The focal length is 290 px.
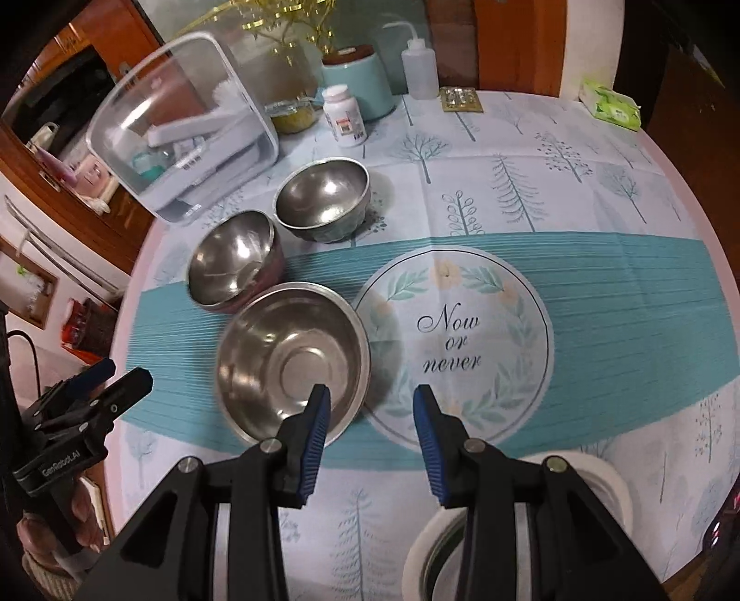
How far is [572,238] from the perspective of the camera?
254 mm

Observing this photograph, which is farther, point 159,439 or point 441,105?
point 441,105

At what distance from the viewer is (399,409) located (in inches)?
9.28

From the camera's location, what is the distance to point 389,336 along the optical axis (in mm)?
262

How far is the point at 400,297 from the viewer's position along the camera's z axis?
27.3cm

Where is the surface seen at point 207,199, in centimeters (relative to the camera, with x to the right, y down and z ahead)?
(-27.9, -20.3, 39.4)

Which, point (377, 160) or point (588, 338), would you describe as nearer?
point (588, 338)

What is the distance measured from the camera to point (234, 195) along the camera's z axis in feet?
1.32

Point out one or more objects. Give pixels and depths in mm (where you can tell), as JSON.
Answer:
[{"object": "pill bottle", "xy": [345, 116], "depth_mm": 325}, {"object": "round bench", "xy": [601, 153]}]

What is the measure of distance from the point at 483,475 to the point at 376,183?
351 mm

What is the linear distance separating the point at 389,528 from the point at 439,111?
58.3 cm

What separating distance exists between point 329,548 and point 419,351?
210mm

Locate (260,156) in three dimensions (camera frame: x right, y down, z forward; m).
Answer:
(-0.181, -0.265, 0.383)

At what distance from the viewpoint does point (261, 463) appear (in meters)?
0.07

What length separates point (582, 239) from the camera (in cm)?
25.1

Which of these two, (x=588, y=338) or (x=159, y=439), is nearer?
(x=588, y=338)

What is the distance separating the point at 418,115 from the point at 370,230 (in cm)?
27.0

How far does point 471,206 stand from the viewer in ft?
0.97
